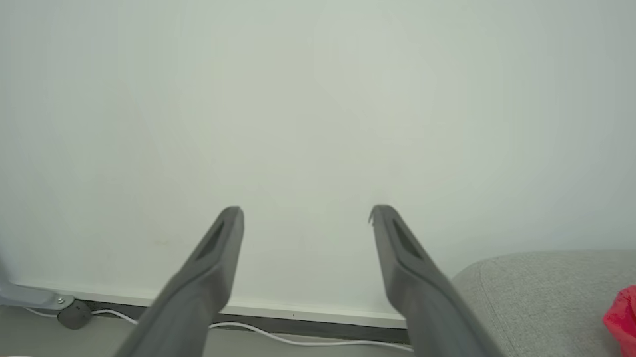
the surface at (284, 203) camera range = 49.3 cm
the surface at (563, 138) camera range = 42.5 cm
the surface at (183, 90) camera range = 43.6 cm
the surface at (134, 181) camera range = 49.9 cm
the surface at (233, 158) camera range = 47.1 cm
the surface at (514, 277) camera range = 30.3 cm
